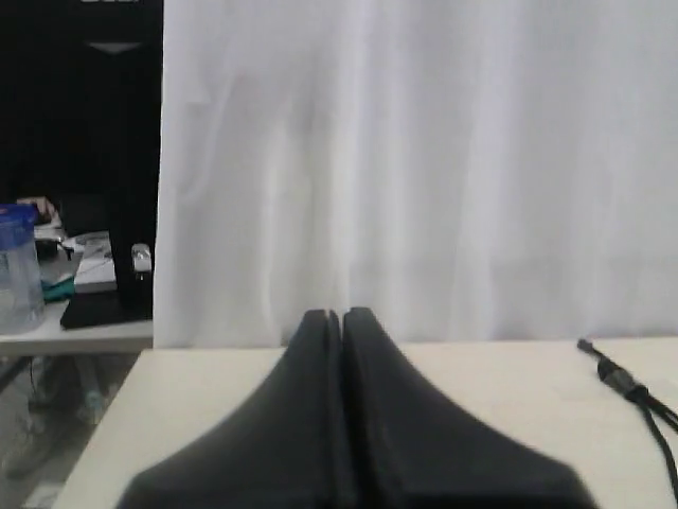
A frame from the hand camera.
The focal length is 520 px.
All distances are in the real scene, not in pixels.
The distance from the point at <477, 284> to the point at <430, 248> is 7.9 cm.
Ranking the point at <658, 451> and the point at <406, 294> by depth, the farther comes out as the point at <406, 294>.
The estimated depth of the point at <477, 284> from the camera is 67.5 cm.
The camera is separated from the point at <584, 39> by 59.1 cm.
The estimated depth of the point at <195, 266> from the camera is 65.5 cm.
